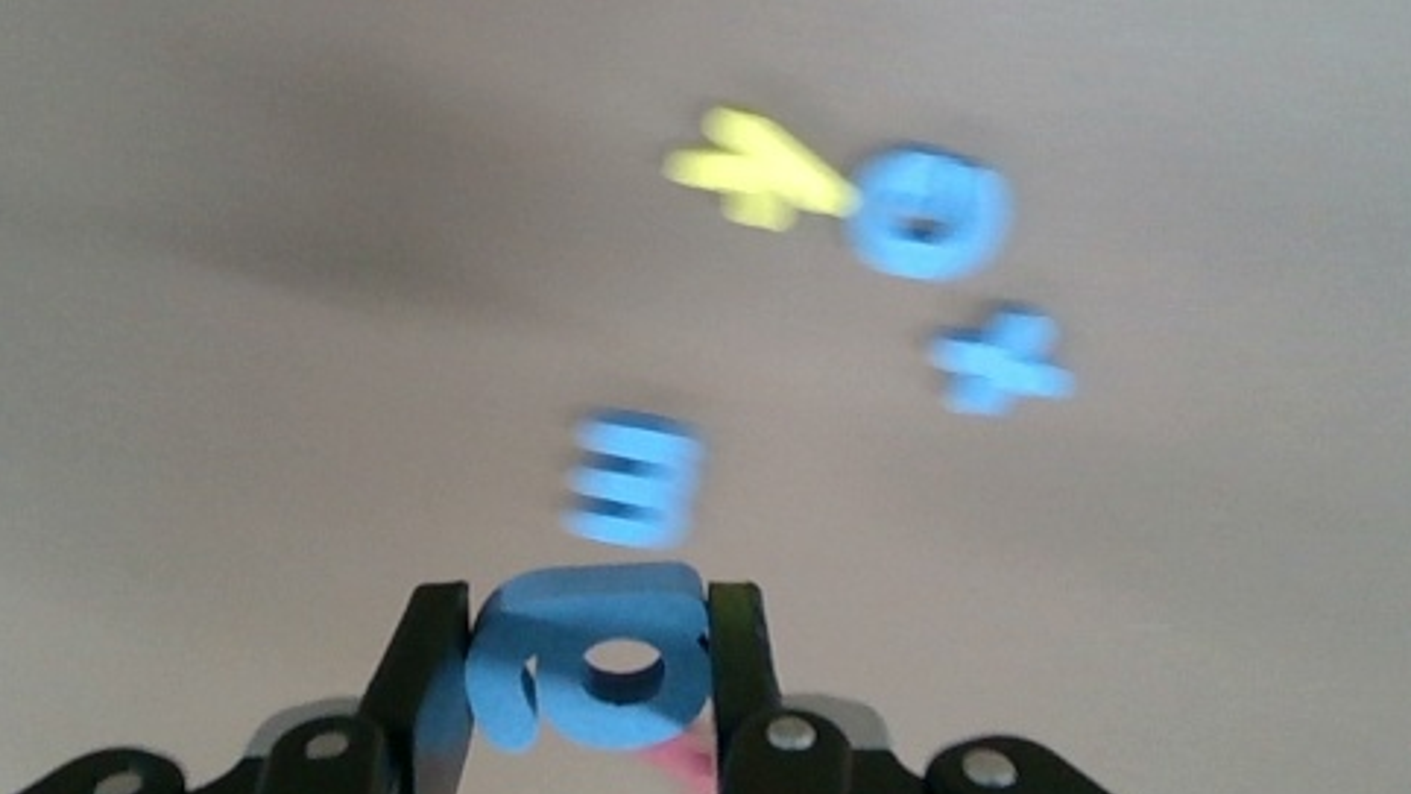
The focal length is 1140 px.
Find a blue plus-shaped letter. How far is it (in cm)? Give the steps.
Pixel: (993, 364)
Edges: (948, 380), (1051, 346)
Apparent span = √((1051 - 948)² + (380 - 346)²) = 108 px
True span ≈ 2.7 cm
Depth = focal length · true span / apparent span = 1140 · 2.7 / 108 = 28.5 cm
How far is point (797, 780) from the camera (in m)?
0.11
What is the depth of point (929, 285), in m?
0.28
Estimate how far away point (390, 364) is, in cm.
29.0
